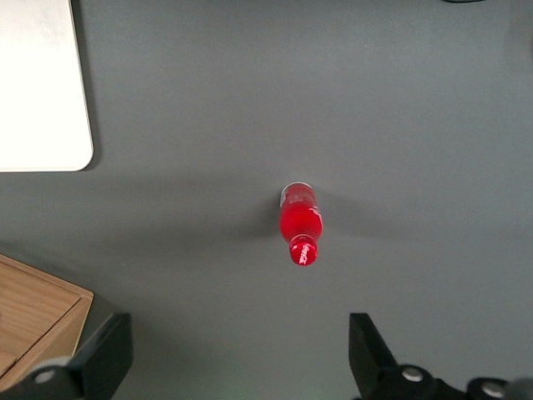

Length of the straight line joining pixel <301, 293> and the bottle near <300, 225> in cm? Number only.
22.4
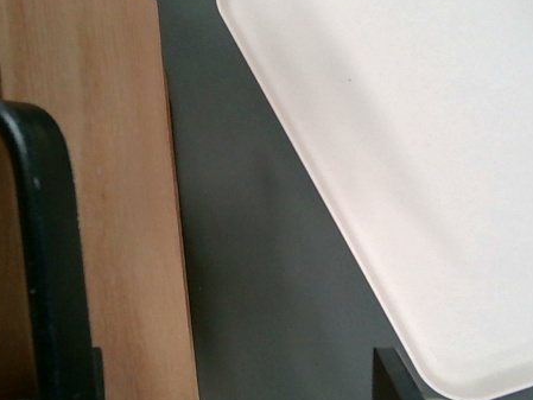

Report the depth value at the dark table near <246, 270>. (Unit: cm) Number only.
39.2
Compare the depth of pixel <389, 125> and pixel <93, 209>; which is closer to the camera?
pixel <93, 209>
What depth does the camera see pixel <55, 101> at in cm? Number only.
17.5
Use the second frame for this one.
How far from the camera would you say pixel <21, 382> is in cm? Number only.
13.7
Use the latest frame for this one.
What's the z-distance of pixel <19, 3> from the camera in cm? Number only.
16.5
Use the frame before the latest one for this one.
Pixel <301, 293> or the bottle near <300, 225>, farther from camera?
pixel <301, 293>
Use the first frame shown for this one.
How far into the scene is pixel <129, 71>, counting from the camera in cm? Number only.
50.9
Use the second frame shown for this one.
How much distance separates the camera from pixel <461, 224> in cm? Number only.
32.3
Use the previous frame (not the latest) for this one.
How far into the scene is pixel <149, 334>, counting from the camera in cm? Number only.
63.9
